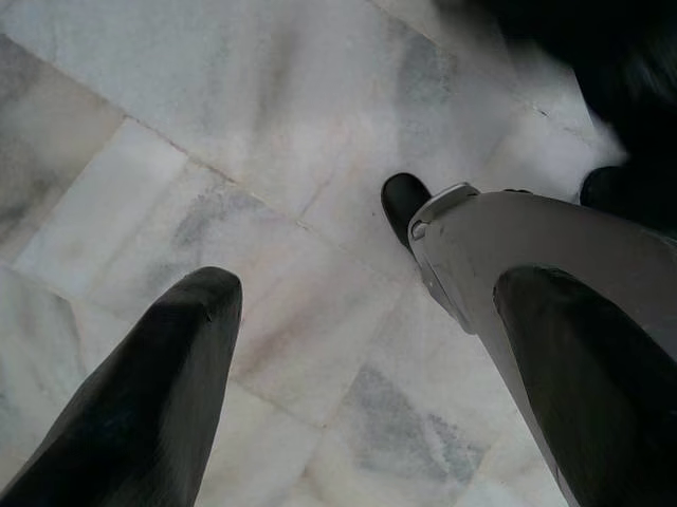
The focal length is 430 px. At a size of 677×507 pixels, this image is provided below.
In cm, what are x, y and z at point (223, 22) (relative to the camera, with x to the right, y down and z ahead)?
(-16.8, -33.1, 59.5)

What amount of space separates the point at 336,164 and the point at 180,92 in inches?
9.82

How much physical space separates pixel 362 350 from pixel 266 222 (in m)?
0.241

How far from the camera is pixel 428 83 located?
59.4 cm

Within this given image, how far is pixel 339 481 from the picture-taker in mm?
682

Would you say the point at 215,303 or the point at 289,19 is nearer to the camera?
the point at 215,303

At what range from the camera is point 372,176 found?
2.017 ft

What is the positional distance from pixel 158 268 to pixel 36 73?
1.102 feet

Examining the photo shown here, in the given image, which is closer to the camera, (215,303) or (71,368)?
(215,303)

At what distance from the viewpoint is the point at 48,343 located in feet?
2.232

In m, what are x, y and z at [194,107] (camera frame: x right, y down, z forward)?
(-0.216, -0.218, 0.614)

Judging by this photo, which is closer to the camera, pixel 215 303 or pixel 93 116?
pixel 215 303

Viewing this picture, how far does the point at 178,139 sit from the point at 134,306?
266 mm

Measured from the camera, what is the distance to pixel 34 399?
2.289 feet

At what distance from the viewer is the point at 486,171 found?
1.993 ft

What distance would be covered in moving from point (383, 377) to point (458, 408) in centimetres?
12.5

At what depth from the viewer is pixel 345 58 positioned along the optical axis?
23.40 inches

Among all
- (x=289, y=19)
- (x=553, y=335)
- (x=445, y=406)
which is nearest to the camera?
(x=553, y=335)

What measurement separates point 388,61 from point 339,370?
45.7 cm

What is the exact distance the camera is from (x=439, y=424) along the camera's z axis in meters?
0.659

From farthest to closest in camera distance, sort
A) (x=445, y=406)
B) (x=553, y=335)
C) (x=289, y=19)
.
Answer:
1. (x=445, y=406)
2. (x=289, y=19)
3. (x=553, y=335)

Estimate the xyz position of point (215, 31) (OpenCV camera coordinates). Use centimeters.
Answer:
(-18.1, -32.1, 59.7)

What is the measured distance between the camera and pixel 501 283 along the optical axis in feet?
0.353
